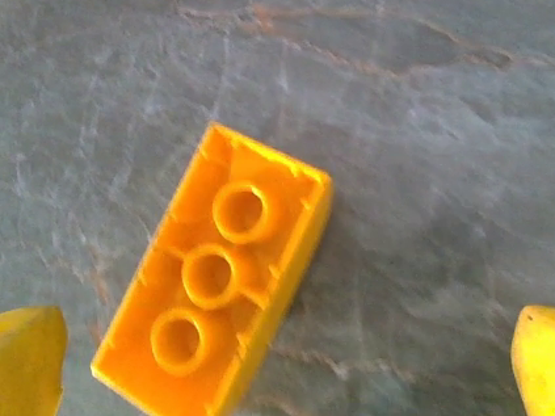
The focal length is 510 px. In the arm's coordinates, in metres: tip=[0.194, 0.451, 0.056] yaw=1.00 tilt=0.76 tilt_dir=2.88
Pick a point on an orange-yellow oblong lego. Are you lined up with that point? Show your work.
Orange-yellow oblong lego: at (215, 281)
Where the gripper would land, going straight down: (332, 316)
Error right in the image ≈ -0.024 m
Error up in the image ≈ 0.008 m
Image right, in the arm's axes = (cos(yaw), sin(yaw)) = (cos(1.00), sin(1.00)) = (0.540, 0.841)
Image up, in the arm's axes = (-sin(yaw), cos(yaw)) = (-0.841, 0.540)
Move = error right · image right + error up · image up = -0.024 · (0.540, 0.841) + 0.008 · (-0.841, 0.540) = (-0.020, -0.016) m
New position = tip + move = (0.194, 0.451) + (-0.020, -0.016) = (0.174, 0.435) m
Length of the move = √((-0.020)² + (-0.016)²) = 0.026 m
Lined up (within 0.02 m)? 0.026 ≥ 0.02, so no
